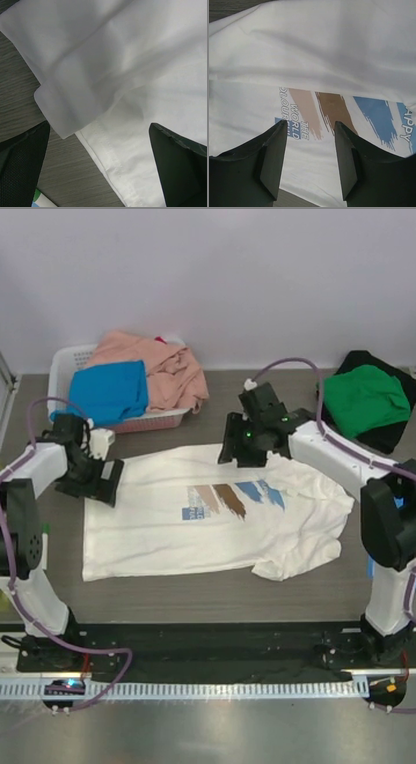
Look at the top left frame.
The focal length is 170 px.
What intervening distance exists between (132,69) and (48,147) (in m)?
0.115

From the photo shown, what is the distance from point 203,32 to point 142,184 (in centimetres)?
18.1

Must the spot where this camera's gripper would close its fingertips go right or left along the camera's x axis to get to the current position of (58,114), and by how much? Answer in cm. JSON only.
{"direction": "left", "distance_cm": 3.7}

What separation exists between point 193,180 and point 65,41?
11.7 centimetres

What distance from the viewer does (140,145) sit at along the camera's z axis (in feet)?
0.589

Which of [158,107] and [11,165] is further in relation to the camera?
[158,107]

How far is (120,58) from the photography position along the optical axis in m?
0.132

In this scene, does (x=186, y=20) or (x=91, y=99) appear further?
(x=91, y=99)

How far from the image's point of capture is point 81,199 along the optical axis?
22.5 cm

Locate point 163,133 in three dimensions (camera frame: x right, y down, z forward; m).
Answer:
(0.041, 0.021, 0.115)

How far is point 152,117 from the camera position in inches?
6.38

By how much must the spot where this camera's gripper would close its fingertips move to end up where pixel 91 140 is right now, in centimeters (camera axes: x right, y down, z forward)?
(-1.0, 1.9, 2.4)

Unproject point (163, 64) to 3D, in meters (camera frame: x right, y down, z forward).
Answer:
(0.048, -0.031, 0.136)

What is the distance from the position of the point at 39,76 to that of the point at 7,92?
1.27 inches

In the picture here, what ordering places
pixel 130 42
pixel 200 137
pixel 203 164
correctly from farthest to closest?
pixel 200 137 > pixel 130 42 > pixel 203 164

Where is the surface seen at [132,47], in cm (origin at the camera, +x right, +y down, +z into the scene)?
(2.2, -4.2, 12.9)

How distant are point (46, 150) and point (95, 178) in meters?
0.070

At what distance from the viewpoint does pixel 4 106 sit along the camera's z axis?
5.85 inches

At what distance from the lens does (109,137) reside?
172 mm

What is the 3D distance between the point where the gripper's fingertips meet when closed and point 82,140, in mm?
36

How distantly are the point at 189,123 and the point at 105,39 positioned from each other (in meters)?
0.117

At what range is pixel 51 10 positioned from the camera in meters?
0.114

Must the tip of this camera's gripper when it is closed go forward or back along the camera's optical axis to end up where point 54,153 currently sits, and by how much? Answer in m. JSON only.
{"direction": "forward", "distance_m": 0.031}

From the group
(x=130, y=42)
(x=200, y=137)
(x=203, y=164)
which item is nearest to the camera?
(x=203, y=164)

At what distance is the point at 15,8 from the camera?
112 mm

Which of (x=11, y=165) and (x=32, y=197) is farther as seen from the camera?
(x=32, y=197)

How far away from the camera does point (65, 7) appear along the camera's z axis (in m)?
0.113
